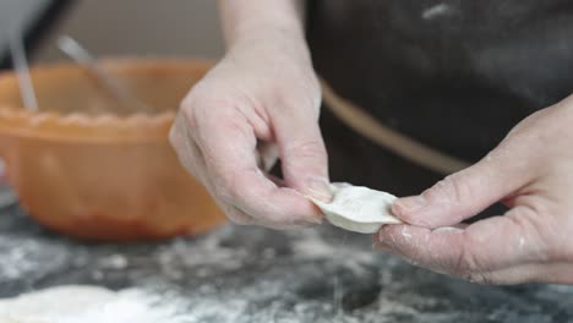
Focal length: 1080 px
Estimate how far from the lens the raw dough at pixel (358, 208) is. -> approximately 570 mm
